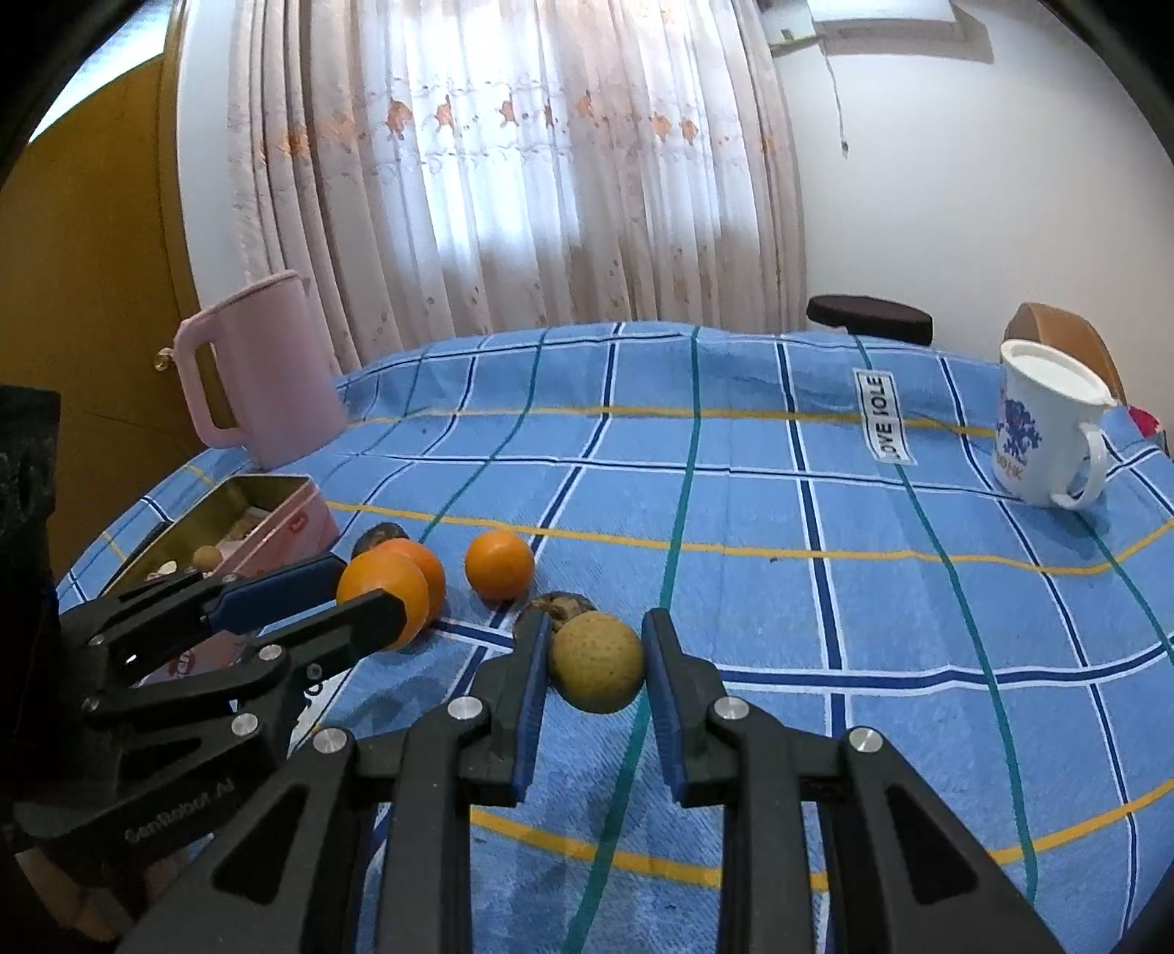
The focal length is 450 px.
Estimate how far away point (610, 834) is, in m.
0.117
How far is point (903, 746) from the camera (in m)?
0.116
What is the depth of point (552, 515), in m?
0.273
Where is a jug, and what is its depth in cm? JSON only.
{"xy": [271, 359], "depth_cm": 38.4}
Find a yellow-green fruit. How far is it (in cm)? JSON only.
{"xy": [596, 654], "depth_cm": 10.2}
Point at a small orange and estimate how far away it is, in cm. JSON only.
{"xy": [499, 561], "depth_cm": 20.8}
